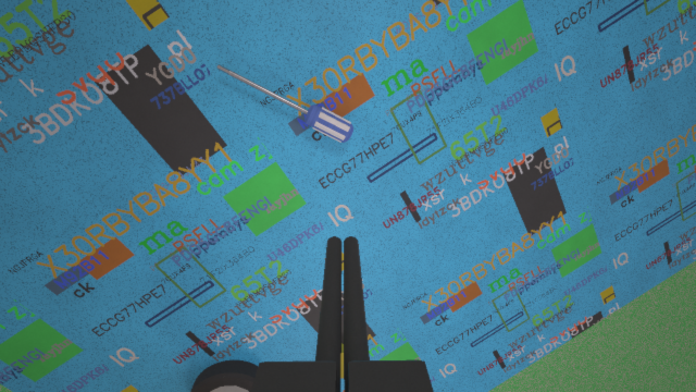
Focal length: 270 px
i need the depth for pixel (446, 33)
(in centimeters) It's about 25.9 cm away.
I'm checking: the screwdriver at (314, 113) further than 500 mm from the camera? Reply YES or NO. NO
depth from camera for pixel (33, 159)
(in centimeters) It's about 23.3 cm away.
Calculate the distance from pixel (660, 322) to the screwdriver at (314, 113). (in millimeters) Roughly 2637 mm.
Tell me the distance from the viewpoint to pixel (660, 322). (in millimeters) It's 1713 mm away.
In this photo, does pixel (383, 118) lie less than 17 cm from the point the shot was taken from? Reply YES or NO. NO
